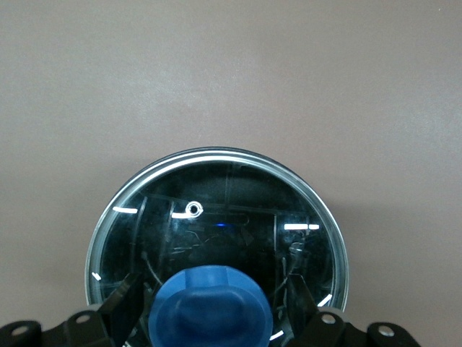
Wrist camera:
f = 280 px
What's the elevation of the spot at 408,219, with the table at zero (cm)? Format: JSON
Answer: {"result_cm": 0.0}
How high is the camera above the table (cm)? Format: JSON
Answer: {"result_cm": 26.5}
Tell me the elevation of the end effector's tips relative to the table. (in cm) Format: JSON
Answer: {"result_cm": 10.7}
